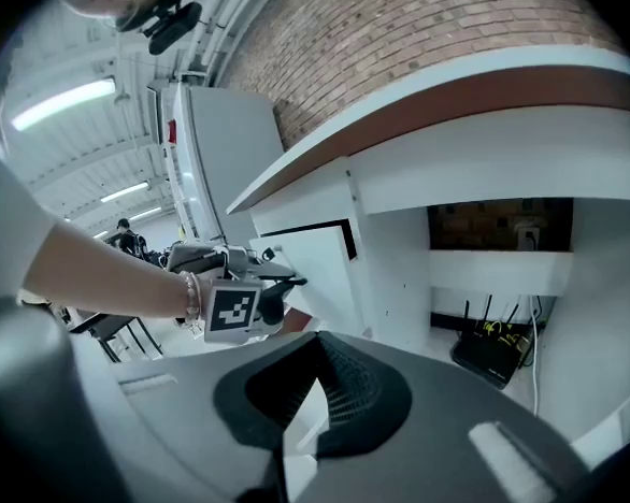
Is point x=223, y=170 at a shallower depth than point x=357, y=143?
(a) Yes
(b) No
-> b
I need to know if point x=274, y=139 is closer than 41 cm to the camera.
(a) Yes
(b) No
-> b
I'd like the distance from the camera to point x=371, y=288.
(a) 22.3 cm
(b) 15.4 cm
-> a
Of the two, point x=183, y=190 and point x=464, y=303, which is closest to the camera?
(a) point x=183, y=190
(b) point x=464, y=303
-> b
